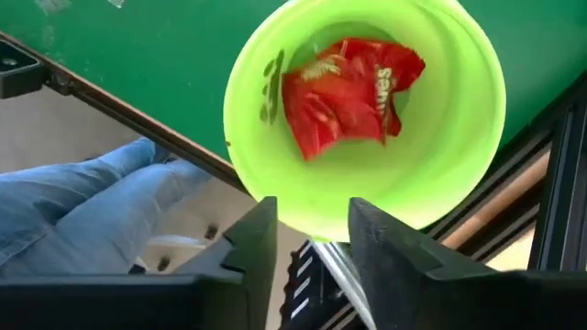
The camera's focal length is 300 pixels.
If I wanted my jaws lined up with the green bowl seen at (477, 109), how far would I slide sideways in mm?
89 mm to the right.
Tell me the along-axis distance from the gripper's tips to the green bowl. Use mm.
64 mm.
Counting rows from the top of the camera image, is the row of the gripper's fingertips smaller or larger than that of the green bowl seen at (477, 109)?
Larger.
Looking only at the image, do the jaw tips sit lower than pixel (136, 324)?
No.
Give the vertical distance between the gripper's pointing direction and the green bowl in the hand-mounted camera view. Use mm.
26 mm up.
